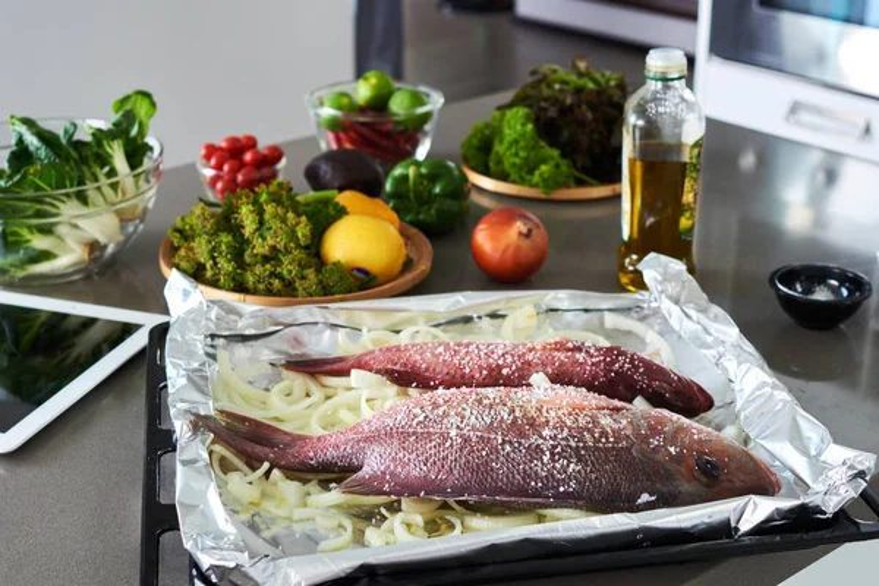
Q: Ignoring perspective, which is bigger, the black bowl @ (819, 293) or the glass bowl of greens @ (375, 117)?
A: the glass bowl of greens
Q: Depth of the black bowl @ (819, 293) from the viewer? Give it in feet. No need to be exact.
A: approximately 5 feet
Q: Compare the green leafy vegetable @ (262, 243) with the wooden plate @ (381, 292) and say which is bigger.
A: the wooden plate
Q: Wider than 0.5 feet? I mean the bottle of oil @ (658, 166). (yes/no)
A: no
